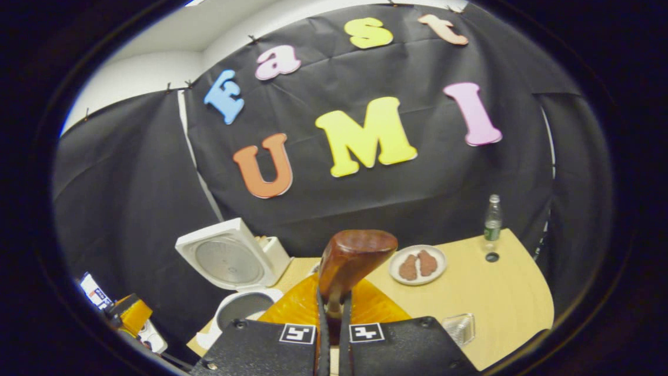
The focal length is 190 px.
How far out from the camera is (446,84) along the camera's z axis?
1.842 ft

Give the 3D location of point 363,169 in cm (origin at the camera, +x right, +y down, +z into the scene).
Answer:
(11.8, -8.3, 74.0)

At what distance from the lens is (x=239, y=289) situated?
405 millimetres

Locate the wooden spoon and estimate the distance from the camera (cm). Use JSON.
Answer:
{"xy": [348, 265], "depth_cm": 7.8}

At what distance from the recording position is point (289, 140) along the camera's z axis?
783 mm

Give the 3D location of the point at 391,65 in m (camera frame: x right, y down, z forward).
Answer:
(0.248, -0.601, 0.614)

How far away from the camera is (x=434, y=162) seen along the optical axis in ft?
2.119

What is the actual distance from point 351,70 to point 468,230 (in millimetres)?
929

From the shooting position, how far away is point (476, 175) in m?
0.592

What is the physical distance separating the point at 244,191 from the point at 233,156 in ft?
0.690

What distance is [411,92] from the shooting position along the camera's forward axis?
62.4 cm

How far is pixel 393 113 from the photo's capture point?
668 millimetres

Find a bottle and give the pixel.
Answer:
(493,218)

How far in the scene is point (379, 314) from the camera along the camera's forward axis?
0.077 meters

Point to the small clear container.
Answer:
(460,328)

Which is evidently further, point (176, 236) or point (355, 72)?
point (176, 236)

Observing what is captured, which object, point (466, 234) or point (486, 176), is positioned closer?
point (486, 176)

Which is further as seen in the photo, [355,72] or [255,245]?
[355,72]

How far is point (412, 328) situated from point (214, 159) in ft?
3.352

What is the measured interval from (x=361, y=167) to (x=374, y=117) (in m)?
0.235
